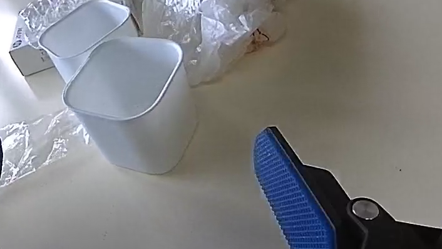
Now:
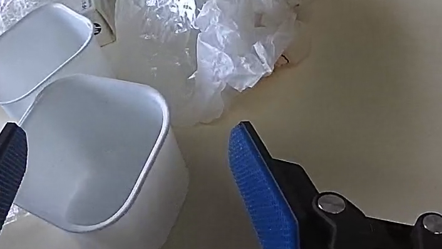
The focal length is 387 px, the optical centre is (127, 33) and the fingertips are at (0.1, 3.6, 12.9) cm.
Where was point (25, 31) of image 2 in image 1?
[77, 17]
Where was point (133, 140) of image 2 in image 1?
[158, 71]
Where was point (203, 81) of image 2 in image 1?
[206, 47]
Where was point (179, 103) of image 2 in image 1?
[190, 66]
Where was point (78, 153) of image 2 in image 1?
[119, 82]
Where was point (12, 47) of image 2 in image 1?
[66, 28]
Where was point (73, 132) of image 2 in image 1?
[116, 71]
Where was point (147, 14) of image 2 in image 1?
[166, 8]
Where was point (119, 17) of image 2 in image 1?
[145, 13]
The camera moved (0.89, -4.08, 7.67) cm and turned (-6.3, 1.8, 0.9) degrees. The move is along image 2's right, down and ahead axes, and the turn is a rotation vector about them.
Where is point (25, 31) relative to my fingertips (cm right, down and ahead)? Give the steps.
In image 1: (77, 17)
Lens distortion: small
Without the rotation = (77, 17) rotated by (6.3, -1.8, -0.9) degrees = (63, -25)
Parallax in y = -25 - 31 = -56 px
Pixels from centre = -25 - 33 = -58 px
Depth = (focal length * move down - pixels from centre * move ahead) / parallax = (387 * (-4.08) - (-58) * 7.67) / (-56) = (-1578.96 - (-444.86)) / (-56) = -1134.1 / (-56) = 20.3 cm
Right of the camera = (x - centre x) * depth / focal length = (25 - 127) * 20.3 / 387 = -5.4 cm
Down from the camera = (y - centre y) * depth / focal length = (31 - 33) * 20.3 / 387 = -0.1 cm
Offset = (right, down, depth) - fingertips = (-5.4, -0.1, 20.3) - (0.1, 3.6, 12.9) = (-5.5, -3.7, 7.4) cm
Between the fingers? no
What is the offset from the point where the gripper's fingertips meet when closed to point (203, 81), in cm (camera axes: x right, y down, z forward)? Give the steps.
In image 1: (206, 47)
Lens distortion: small
Without the rotation = (206, 47) rotated by (6.3, -1.8, -0.9) degrees = (193, 3)
Parallax in y = 3 - 81 = -78 px
Pixels from centre = 3 - 33 = -30 px
Depth = (focal length * move down - pixels from centre * move ahead) / parallax = (387 * (-4.08) - (-30) * 7.67) / (-78) = (-1578.96 - (-230.1)) / (-78) = -1348.86 / (-78) = 17.3 cm
Right of the camera = (x - centre x) * depth / focal length = (203 - 127) * 17.3 / 387 = 3.4 cm
Down from the camera = (y - centre y) * depth / focal length = (81 - 33) * 17.3 / 387 = 2.1 cm
Offset = (right, down, depth) - fingertips = (3.4, 2.1, 17.3) - (0.1, 3.6, 12.9) = (3.3, -1.5, 4.4) cm
Between the fingers? no
